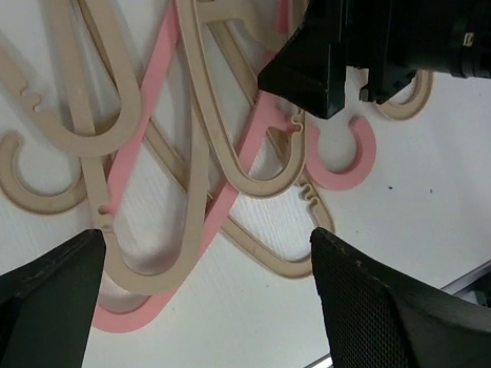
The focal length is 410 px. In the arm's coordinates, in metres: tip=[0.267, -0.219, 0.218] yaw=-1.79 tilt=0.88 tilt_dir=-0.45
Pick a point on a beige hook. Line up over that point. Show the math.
Beige hook: at (7, 75)
Going straight down, the gripper lands at: (141, 205)
Error right in the picture ≈ -0.100 m
Error up in the picture ≈ 0.102 m
Picture right, in the arm's axes = (cos(yaw), sin(yaw)) = (cos(-1.79), sin(-1.79)) = (-0.217, -0.976)
Picture up, in the arm's axes = (-sin(yaw), cos(yaw)) = (0.976, -0.217)
Move = error right × picture right + error up × picture up = -0.100 × (-0.217, -0.976) + 0.102 × (0.976, -0.217) = (0.121, 0.075) m
New position = tip + move = (0.267, -0.219) + (0.121, 0.075) = (0.388, -0.144) m
Distance to move = √(0.121² + 0.075²) = 0.142 m
Lined up to begin with (within 0.02 m)? 0.142 ≥ 0.02, so no
